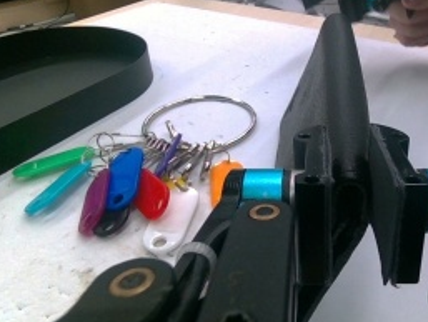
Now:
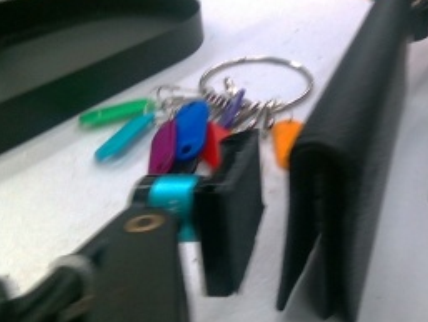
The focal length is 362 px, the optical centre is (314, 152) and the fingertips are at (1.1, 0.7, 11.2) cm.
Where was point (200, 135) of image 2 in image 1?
[133, 184]
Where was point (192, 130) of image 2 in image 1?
[125, 179]
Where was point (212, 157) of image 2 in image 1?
[145, 205]
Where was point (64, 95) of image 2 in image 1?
[1, 148]
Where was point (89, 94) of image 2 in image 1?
[27, 145]
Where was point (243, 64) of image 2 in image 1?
[190, 103]
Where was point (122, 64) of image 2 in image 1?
[65, 111]
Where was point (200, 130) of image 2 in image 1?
[133, 178]
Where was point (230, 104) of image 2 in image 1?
[169, 148]
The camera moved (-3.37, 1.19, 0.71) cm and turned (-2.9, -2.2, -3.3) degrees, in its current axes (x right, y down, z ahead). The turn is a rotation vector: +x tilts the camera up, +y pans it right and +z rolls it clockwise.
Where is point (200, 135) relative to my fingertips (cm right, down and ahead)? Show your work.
In image 1: (133, 184)
Lens distortion: small
With the camera's turn undone = (133, 184) rotated by (2.9, 2.2, 3.3) degrees = (149, 155)
Parallax in x = 149 - 200 = -51 px
Pixels from centre = 149 - 314 = -165 px
Depth = (focal length * move right - pixels from centre * move ahead) / parallax = (362 * (-3.37) - (-165) * 0.71) / (-51) = (-1219.94 - (-117.15)) / (-51) = -1102.79 / (-51) = 21.6 cm
Right of the camera = (x - centre x) * depth / focal length = (200 - 314) * 21.6 / 362 = -6.8 cm
Down from the camera = (y - centre y) * depth / focal length = (135 - 152) * 21.6 / 362 = -1.0 cm
From the fingertips = (right, down, depth) - fingertips = (-6.8, -1.0, 21.6) - (1.1, 0.7, 11.2) = (-7.9, -1.7, 10.4) cm
Between the fingers? no
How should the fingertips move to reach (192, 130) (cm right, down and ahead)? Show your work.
In image 1: (125, 179)
Lens distortion: small
With the camera's turn undone = (125, 179) rotated by (2.9, 2.2, 3.3) degrees = (142, 150)
Parallax in x = 142 - 192 = -50 px
Pixels from centre = 142 - 314 = -172 px
Depth = (focal length * move right - pixels from centre * move ahead) / parallax = (362 * (-3.37) - (-172) * 0.71) / (-50) = (-1219.94 - (-122.12)) / (-50) = -1097.82 / (-50) = 22.0 cm
Right of the camera = (x - centre x) * depth / focal length = (192 - 314) * 22.0 / 362 = -7.4 cm
Down from the camera = (y - centre y) * depth / focal length = (130 - 152) * 22.0 / 362 = -1.3 cm
From the fingertips = (right, down, depth) - fingertips = (-7.4, -1.3, 22.0) - (1.1, 0.7, 11.2) = (-8.5, -2.0, 10.8) cm
Between the fingers? no
